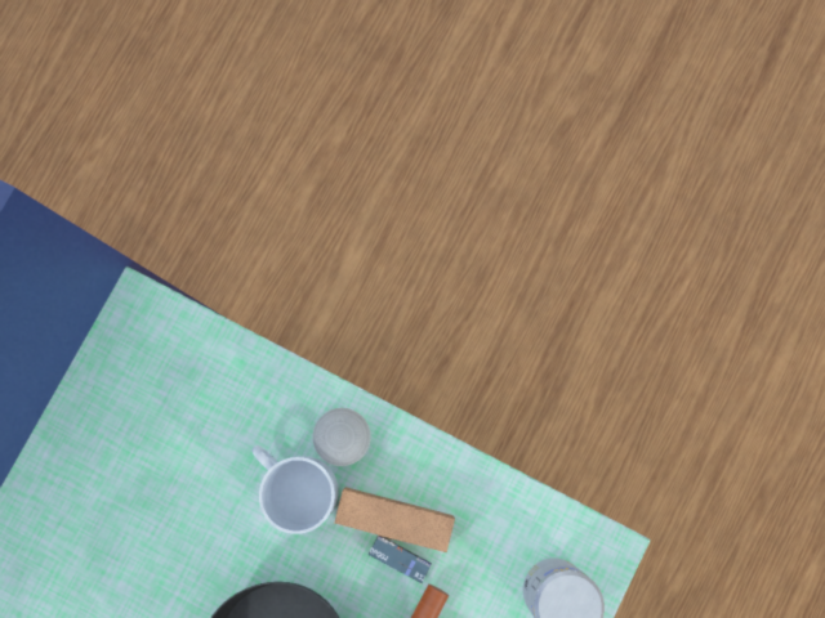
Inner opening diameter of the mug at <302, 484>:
0.08 m
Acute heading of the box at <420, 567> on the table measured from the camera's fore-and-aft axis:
64°
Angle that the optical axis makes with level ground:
83°
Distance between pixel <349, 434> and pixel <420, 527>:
0.13 m
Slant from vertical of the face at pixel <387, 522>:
90°
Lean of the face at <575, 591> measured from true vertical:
90°
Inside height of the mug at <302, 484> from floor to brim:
0.07 m
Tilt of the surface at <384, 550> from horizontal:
0°
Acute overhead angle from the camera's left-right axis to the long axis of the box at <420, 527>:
14°
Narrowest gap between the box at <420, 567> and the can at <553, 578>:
0.11 m
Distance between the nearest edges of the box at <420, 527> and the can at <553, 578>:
0.10 m
